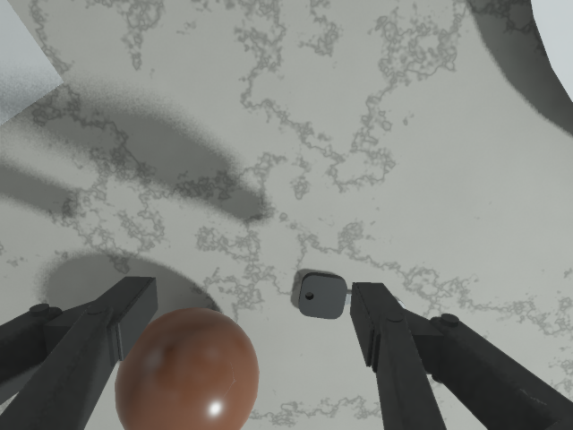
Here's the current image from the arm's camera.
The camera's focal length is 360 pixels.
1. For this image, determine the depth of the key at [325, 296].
16.7 cm
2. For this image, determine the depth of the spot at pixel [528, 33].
14.3 cm
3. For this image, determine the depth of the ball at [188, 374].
12.5 cm
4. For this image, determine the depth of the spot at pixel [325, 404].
18.7 cm
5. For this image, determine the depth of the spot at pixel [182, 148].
15.4 cm
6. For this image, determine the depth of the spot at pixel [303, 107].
15.0 cm
